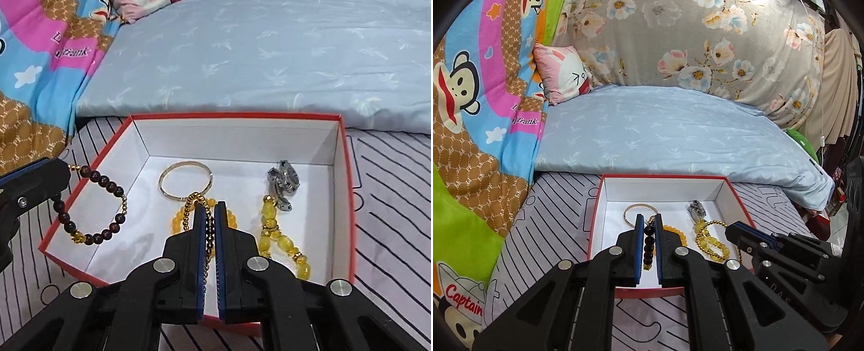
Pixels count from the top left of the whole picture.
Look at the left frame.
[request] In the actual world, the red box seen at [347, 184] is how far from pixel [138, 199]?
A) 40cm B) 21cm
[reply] B) 21cm
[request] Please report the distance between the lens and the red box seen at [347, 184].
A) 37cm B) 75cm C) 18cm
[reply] C) 18cm
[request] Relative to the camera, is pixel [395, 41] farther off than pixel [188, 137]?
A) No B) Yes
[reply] B) Yes
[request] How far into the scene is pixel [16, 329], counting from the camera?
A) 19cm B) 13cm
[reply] A) 19cm
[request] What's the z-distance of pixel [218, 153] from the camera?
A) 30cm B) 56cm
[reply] A) 30cm
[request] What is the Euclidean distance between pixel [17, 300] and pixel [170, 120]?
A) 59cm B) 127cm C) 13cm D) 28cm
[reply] D) 28cm
